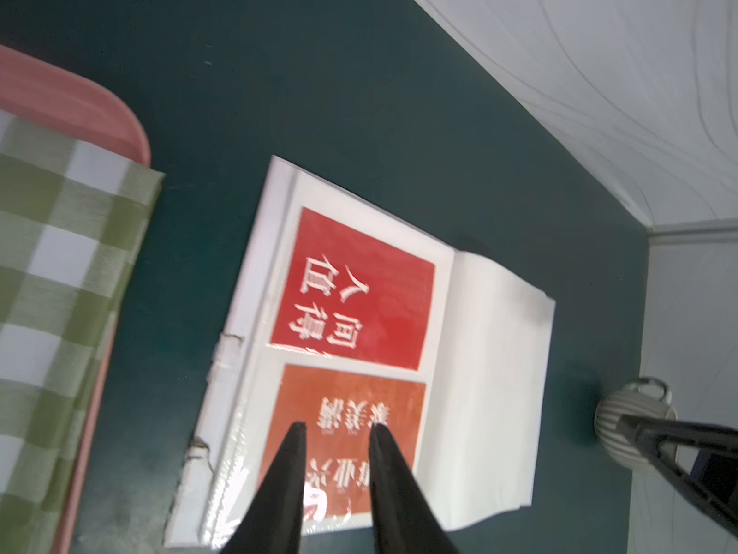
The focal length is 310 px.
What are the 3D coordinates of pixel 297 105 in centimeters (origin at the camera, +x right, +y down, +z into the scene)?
(-5.2, -11.6, 21.8)

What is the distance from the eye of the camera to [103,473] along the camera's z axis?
0.156 meters

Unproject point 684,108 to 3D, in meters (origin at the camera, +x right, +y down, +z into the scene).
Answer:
(0.350, -0.177, 0.376)

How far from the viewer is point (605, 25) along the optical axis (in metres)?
0.289

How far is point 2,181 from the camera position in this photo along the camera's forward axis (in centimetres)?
12.3

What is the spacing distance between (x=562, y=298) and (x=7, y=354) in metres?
0.532

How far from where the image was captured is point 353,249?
0.240 metres

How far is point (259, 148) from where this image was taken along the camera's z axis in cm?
20.2

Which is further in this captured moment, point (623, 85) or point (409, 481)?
point (623, 85)

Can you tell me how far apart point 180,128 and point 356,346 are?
181mm

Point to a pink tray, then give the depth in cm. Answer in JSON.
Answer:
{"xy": [44, 97], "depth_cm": 13.8}

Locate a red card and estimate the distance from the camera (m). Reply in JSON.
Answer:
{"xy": [357, 292], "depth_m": 0.243}

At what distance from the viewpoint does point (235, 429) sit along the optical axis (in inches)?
7.50

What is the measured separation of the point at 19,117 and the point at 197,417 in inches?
6.75

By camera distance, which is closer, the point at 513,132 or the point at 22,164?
the point at 22,164

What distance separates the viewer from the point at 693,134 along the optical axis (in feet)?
1.361

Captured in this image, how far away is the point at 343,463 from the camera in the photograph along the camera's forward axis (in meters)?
0.237

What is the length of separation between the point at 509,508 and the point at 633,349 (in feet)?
1.399
